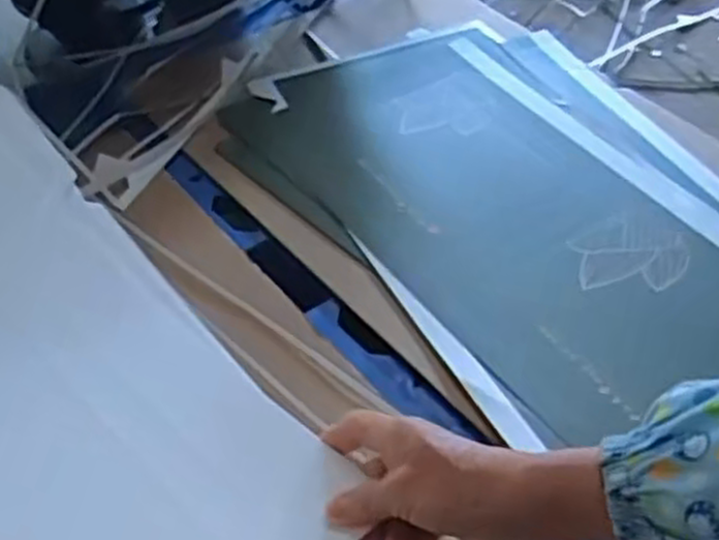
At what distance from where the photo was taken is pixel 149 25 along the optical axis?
1382 mm

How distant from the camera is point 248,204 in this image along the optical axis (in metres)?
1.00

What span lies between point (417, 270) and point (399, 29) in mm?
537

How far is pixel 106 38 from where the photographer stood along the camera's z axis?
1.26 meters

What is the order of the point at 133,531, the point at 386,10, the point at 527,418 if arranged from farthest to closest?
the point at 386,10, the point at 527,418, the point at 133,531

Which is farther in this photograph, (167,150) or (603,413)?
(167,150)

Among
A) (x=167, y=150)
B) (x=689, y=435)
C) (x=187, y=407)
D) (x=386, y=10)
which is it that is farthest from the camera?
(x=386, y=10)

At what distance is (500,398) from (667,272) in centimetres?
27.2

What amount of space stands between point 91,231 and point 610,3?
127.3cm

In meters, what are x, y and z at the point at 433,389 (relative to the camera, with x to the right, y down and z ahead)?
(0.073, 0.117, 0.805)

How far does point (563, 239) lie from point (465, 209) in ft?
0.39

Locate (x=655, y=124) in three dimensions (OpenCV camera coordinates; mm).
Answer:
(404, -198, 1131)

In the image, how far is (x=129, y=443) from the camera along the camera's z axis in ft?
1.76

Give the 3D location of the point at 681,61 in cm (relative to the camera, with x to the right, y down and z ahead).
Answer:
(58.2, -37.5, 150.3)

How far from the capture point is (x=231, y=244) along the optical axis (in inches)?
37.33

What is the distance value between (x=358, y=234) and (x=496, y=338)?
0.22m

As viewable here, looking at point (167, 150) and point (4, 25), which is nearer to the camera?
point (167, 150)

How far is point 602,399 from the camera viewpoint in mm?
776

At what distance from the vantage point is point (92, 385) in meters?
0.58

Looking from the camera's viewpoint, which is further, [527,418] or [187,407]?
[527,418]

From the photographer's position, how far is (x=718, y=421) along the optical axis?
365 millimetres

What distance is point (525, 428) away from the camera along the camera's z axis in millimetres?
747

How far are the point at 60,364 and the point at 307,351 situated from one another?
0.29 m
